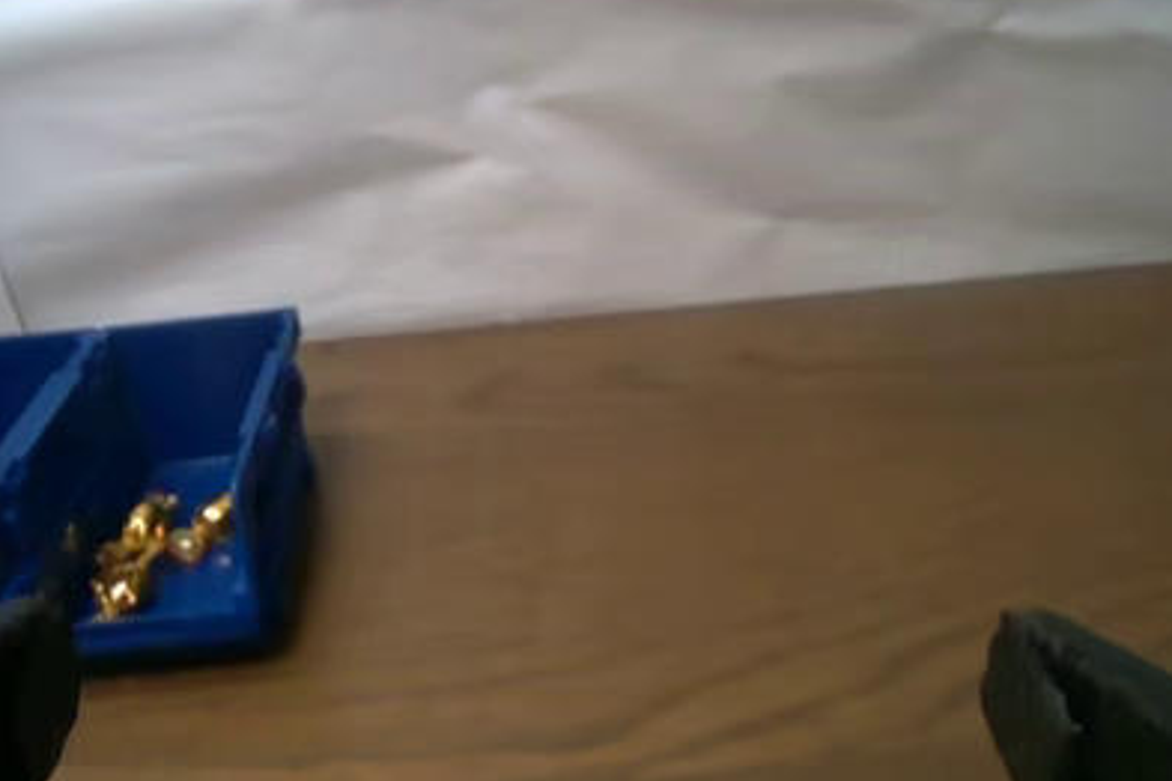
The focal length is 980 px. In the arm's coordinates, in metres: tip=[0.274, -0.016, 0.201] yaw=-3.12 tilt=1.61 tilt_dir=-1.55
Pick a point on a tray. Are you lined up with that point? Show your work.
Tray: pixel (237, 600)
Spot straight below the gripper: below the picture
Gap right in the picture ≈ -0.129 m
Gap up in the picture ≈ 0.198 m
Picture right, in the arm's axes = (cos(yaw), sin(yaw)) = (cos(-3.12), sin(-3.12)) = (-1.000, -0.022)
Picture up, in the arm's axes = (-sin(yaw), cos(yaw)) = (0.022, -1.000)
Move = gap right × picture right + gap up × picture up = -0.129 × (-1.000, -0.022) + 0.198 × (0.022, -1.000) = (0.133, -0.195) m
Target = tip + move = (0.274, -0.016) + (0.133, -0.195) = (0.407, -0.211) m
Distance to move = √(0.133² + (-0.195)²) = 0.236 m
Lined up (within 0.02 m)? 0.236 ≥ 0.02, so no
